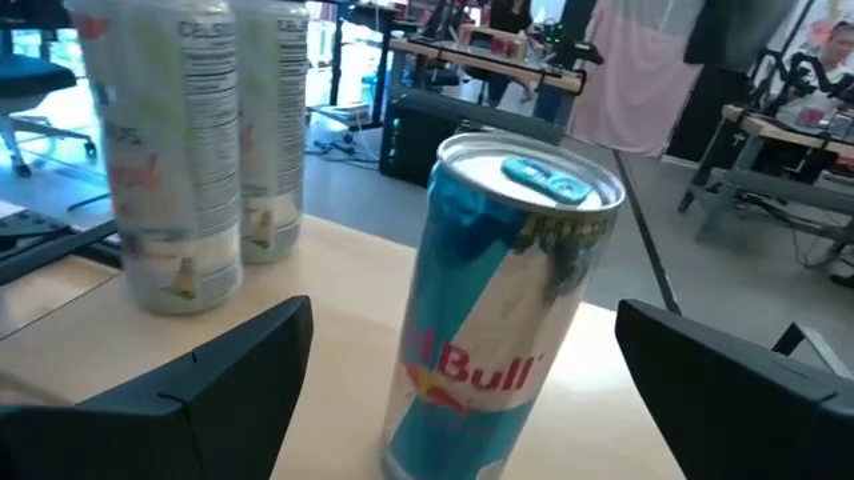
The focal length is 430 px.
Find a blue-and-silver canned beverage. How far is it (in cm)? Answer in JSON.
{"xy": [526, 200], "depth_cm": 10.2}
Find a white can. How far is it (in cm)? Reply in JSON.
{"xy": [170, 115], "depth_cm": 17.4}
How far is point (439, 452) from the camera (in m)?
0.147
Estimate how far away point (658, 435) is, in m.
0.217
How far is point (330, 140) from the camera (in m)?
3.328
